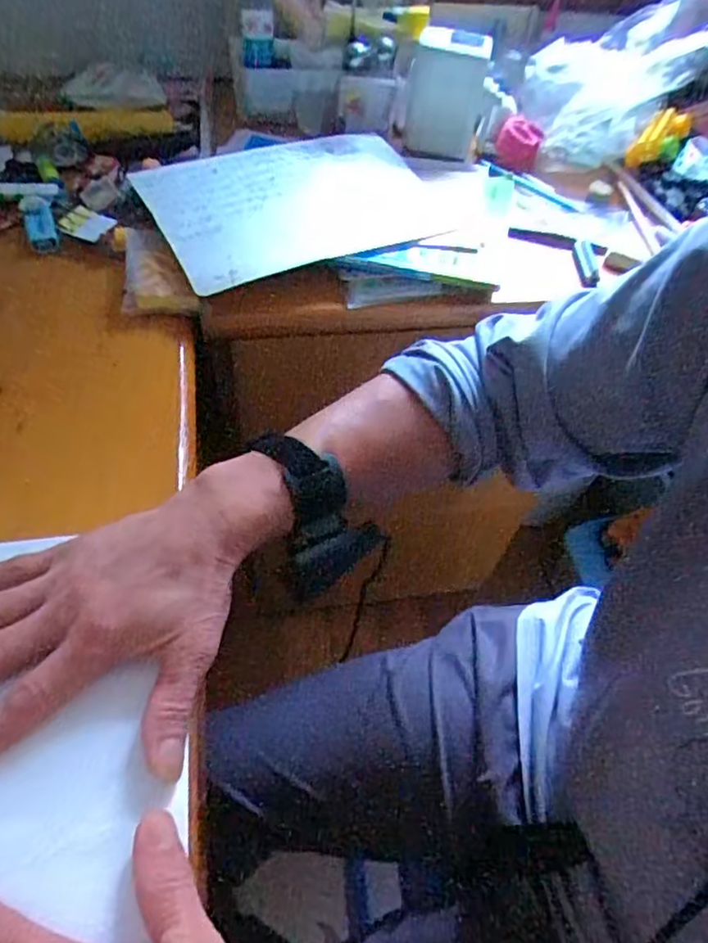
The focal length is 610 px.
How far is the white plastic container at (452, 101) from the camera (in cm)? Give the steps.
Endpoints: (457, 30), (432, 157)
Actual span ~ 14.6 cm
Span in pixels = sqrt((457 - 432)**2 + (157 - 30)**2) = 129 px
Depth = focal length * actual span / span in pixels = 610 * 14.6 / 129 = 69.0 cm
